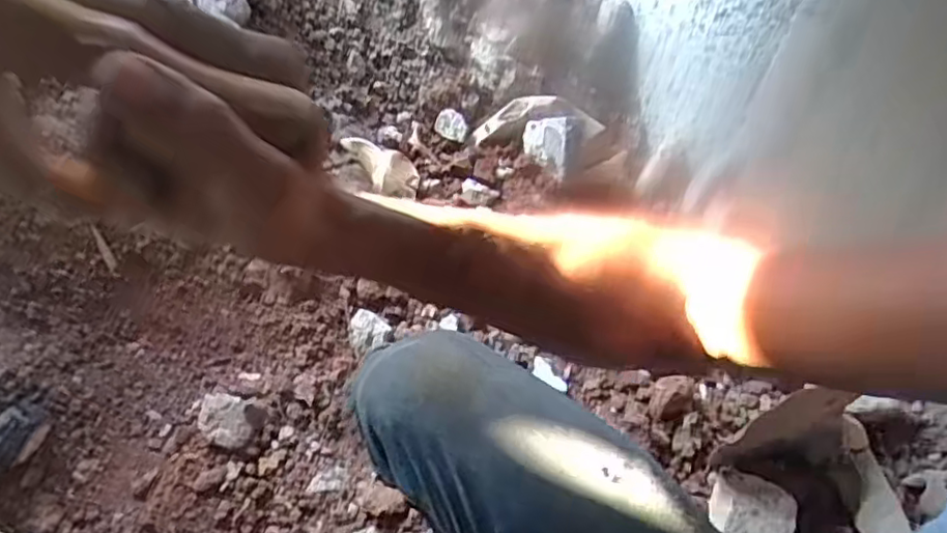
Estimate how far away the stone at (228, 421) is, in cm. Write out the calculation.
Edge pixels: (227, 393), (227, 450)
Actual size ≈ 6.0 cm
Size in pixels = 450 - 393 = 57 px
Focal length ≈ 660 px
Distance from the camera = focal length · actual size / size in pixels = 660 · 6.0 / 57 = 69.5 cm
